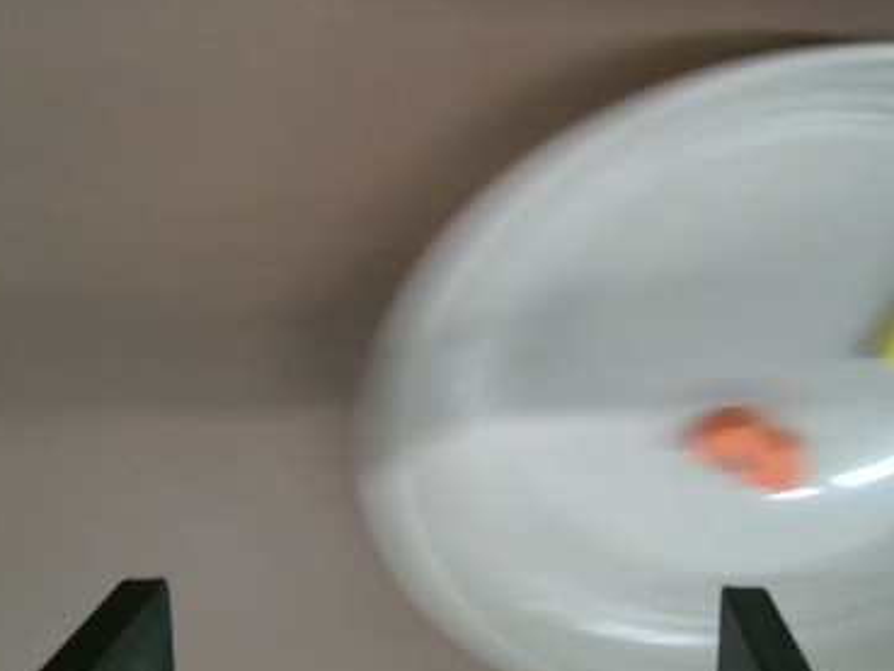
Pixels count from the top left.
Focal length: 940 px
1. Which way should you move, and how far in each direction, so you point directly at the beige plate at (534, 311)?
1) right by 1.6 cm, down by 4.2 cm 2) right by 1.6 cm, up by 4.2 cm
2)
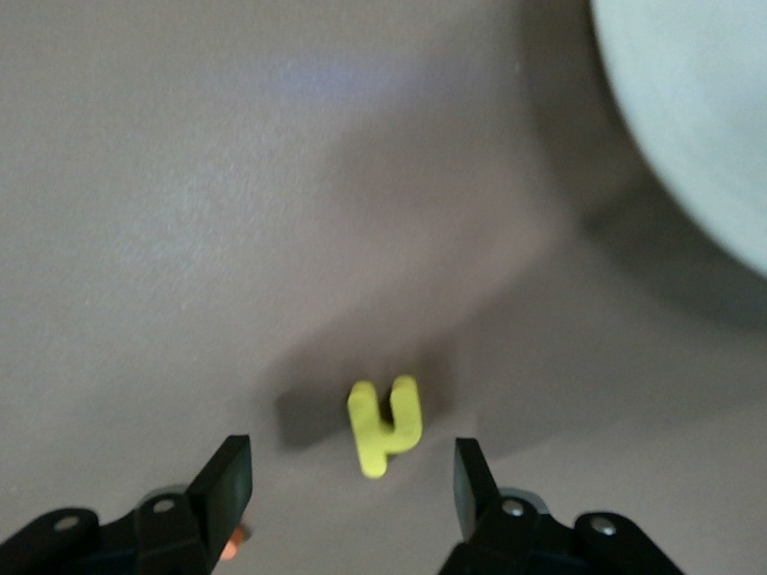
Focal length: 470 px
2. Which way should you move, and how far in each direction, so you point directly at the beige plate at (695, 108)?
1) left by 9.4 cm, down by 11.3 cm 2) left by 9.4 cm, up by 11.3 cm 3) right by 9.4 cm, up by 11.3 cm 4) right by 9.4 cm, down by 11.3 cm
3)
